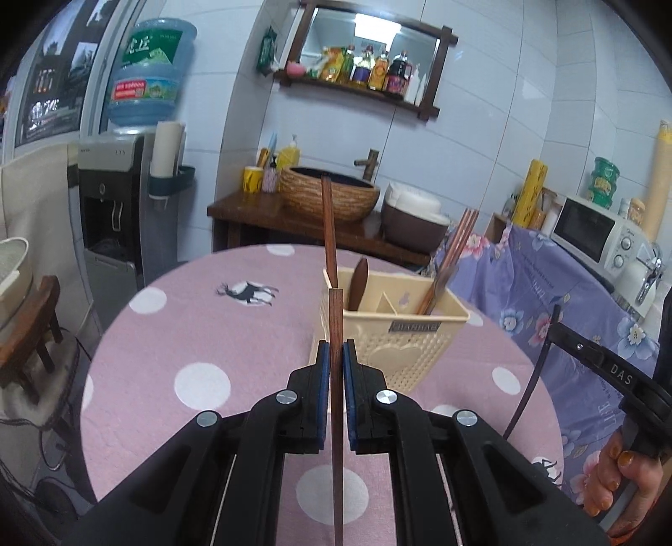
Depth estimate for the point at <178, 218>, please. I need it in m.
0.857m

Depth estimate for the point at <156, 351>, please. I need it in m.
0.268m

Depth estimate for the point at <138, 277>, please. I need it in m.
0.678m

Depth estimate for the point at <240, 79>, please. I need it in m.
0.643m

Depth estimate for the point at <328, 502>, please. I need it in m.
0.177m

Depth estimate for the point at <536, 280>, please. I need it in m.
0.814m

